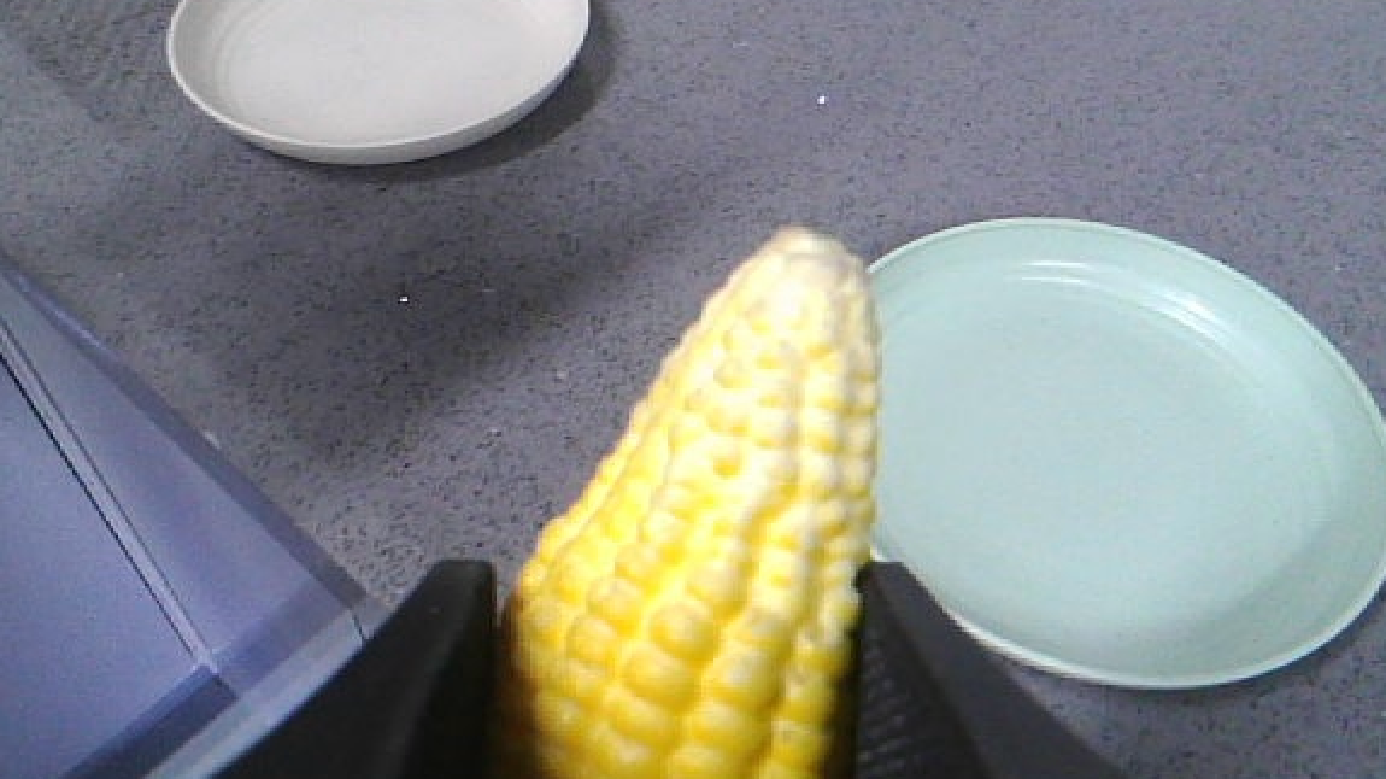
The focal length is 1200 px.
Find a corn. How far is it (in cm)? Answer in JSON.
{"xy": [666, 772], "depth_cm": 10.0}
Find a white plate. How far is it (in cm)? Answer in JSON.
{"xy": [372, 37], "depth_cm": 58.8}
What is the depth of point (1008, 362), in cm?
44.6
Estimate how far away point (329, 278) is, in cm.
49.0
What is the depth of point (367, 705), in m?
0.087
